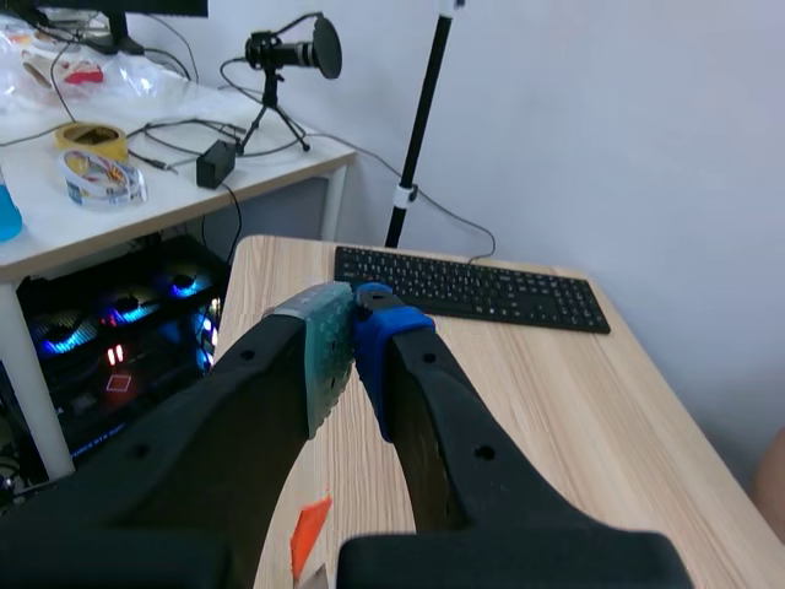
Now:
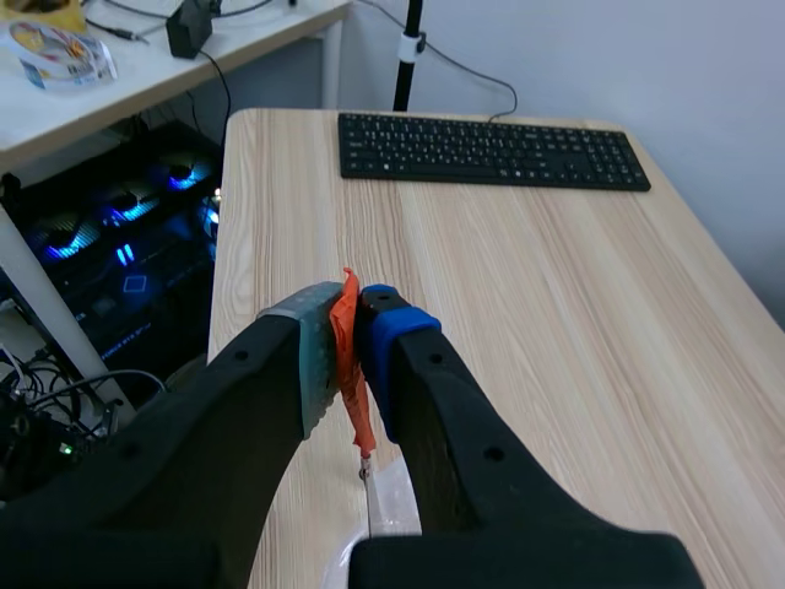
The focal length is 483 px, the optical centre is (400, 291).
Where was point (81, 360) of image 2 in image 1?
[50, 456]
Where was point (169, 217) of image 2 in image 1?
[164, 323]
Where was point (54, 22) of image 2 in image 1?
[101, 151]
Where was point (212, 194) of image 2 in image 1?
[209, 304]
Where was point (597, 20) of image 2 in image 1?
[563, 187]
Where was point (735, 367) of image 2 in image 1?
[688, 505]
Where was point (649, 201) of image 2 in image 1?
[609, 343]
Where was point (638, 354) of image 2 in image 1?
[596, 486]
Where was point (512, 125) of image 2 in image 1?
[488, 268]
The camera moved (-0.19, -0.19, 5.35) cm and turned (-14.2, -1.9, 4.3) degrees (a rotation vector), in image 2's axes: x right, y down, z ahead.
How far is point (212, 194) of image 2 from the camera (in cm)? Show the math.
Same point in image 1: (209, 304)
Lens distortion: small
Corrected for the turn = (209, 304) rotated by (14.2, 1.9, -4.3) degrees = (221, 197)
Shift in x = 221 − 212 = 9 px, too small to triangulate
Depth by eye ≈ 92.3 cm
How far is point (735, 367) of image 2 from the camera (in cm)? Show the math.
Same point in image 1: (688, 505)
Lens distortion: small
Corrected for the turn = (688, 505) rotated by (14.2, 1.9, -4.3) degrees = (700, 355)
Shift in x = 700 − 735 = -35 px
Pixels from centre = 700 − 400 = 300 px
Depth = (focal length × move right − pixels from centre × move ahead) ÷ shift = (483 × (-0.19) − 300 × 5.35) ÷ (-35) = (-91.77 − 1605) ÷ (-35) = -1696.77 ÷ (-35) = 48.5 cm
